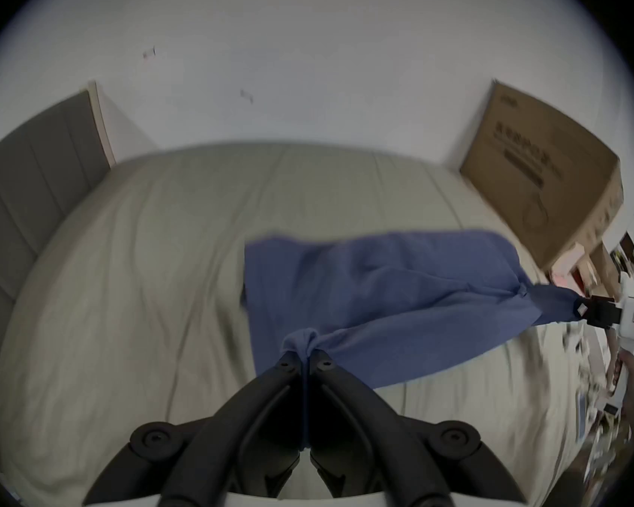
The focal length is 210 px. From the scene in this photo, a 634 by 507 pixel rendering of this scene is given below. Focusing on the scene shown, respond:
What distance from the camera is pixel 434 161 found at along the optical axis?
0.787 m

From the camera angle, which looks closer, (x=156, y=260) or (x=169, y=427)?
(x=169, y=427)

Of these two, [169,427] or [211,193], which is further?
[211,193]

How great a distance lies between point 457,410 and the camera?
0.180 metres

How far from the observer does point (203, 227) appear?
334mm

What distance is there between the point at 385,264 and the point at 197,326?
0.854 feet

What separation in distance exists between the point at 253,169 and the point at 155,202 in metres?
0.251

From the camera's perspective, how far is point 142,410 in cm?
13.4

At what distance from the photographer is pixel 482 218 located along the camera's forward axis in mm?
524

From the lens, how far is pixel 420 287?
0.271 meters

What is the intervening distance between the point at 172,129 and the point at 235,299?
71.7cm

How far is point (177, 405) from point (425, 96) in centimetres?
100.9

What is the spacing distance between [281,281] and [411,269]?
0.187m

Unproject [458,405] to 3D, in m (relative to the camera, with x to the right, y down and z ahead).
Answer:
(0.184, 0.187, 0.185)

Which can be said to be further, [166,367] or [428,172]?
[428,172]

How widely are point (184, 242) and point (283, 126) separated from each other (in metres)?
0.547

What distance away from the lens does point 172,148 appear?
1.995ft

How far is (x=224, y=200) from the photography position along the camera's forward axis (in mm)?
393

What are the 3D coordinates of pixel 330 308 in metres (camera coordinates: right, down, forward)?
(0.016, 0.063, 0.240)

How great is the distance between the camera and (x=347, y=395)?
6.5 centimetres

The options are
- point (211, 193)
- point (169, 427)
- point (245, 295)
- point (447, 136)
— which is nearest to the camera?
point (169, 427)

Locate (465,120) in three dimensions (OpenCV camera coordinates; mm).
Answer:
(625, -560, 637)

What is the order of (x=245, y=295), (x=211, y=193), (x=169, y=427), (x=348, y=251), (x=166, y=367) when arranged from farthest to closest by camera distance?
(x=211, y=193), (x=348, y=251), (x=245, y=295), (x=166, y=367), (x=169, y=427)
